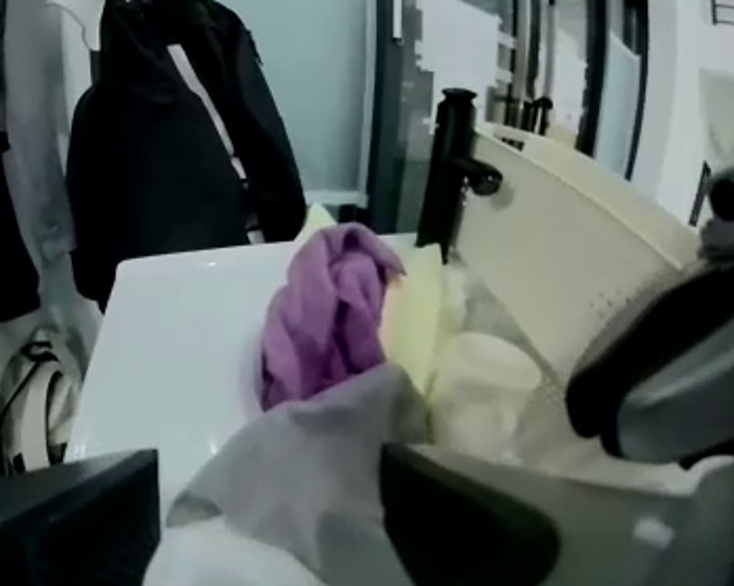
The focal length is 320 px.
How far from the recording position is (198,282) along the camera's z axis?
0.877ft

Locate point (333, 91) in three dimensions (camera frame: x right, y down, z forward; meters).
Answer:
(-0.086, -0.722, 1.032)

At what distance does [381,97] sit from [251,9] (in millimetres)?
529

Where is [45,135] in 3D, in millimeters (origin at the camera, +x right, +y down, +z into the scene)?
(-377, -204, 234)

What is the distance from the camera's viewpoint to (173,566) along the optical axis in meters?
0.078

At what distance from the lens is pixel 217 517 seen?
9.5 centimetres

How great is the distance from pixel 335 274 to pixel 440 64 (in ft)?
4.331

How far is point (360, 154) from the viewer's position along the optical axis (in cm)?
118.6

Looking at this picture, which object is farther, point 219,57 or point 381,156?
point 381,156

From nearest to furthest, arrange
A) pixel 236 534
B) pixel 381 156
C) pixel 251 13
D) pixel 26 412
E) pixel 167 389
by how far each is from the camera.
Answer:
pixel 236 534 < pixel 167 389 < pixel 26 412 < pixel 251 13 < pixel 381 156

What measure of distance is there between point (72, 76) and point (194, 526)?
29.63 inches

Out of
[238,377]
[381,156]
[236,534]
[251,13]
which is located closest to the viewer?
[236,534]

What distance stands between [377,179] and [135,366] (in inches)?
44.76

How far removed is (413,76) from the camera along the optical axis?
1.119 m

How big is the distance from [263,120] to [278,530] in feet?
1.600

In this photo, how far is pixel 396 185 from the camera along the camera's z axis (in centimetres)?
125.3

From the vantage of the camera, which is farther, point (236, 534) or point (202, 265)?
point (202, 265)

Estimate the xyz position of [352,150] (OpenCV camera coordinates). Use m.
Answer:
(-0.038, -0.548, 1.175)

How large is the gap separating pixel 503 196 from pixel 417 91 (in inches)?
43.11

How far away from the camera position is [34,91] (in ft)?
0.669

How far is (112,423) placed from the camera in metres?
0.124

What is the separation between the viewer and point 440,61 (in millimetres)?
1161

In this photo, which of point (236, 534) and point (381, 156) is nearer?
point (236, 534)
